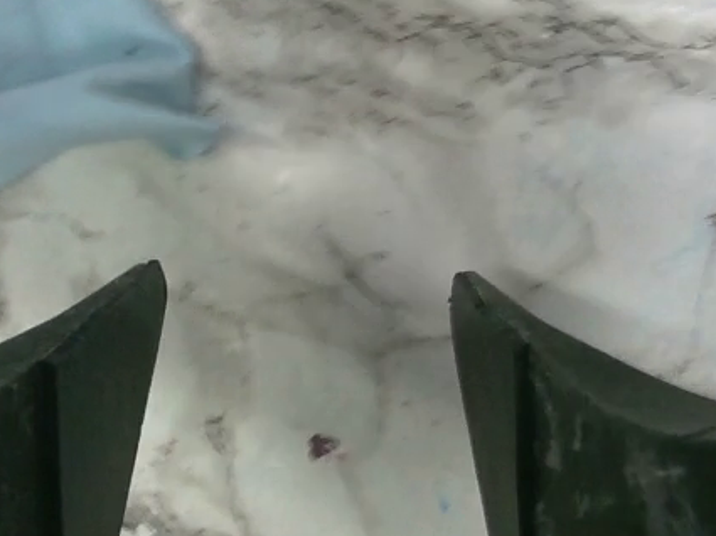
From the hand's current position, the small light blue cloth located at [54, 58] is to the left.
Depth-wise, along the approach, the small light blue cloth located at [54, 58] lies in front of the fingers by eighty-two millimetres.
